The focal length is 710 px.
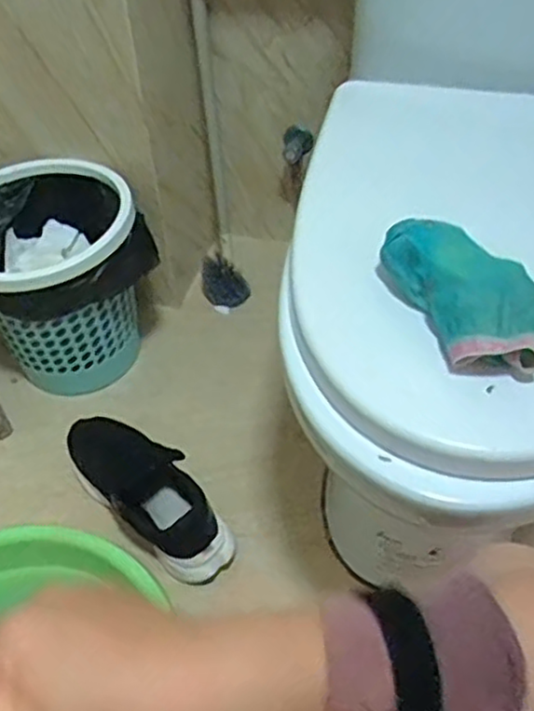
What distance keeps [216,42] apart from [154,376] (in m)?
0.506

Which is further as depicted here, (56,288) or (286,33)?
(286,33)

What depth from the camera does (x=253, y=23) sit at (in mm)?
1026

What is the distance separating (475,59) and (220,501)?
70.0cm

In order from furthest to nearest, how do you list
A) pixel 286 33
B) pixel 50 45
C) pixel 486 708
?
pixel 286 33
pixel 50 45
pixel 486 708

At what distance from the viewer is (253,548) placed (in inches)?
35.65

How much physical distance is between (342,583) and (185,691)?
1.955ft

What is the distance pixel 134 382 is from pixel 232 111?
0.453 m

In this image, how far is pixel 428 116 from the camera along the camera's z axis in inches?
31.08

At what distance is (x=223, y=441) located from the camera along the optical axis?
101.2 centimetres

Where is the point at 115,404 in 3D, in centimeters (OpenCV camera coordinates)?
(-22.9, 7.4, 106.1)

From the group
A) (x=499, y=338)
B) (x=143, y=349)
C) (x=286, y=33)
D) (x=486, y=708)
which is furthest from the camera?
(x=143, y=349)

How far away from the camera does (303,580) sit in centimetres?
87.2

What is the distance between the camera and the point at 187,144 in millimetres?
1109

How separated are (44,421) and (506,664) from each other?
85.1 cm

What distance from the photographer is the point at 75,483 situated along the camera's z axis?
991 mm

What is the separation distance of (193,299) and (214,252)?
3.36 inches

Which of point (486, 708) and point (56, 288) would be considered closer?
point (486, 708)

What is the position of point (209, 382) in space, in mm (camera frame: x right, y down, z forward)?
(-90, 43, 1090)

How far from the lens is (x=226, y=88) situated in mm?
1103

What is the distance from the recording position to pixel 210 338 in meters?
1.149

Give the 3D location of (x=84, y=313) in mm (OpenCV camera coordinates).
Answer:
(-251, -58, 970)

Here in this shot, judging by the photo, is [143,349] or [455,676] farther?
[143,349]
